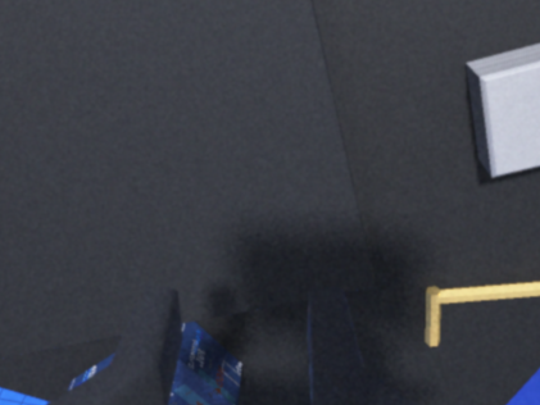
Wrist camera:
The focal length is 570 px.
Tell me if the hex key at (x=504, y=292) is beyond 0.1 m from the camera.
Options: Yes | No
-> Yes
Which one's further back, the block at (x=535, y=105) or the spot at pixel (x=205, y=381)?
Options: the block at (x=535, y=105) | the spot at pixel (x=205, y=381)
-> the spot at pixel (x=205, y=381)
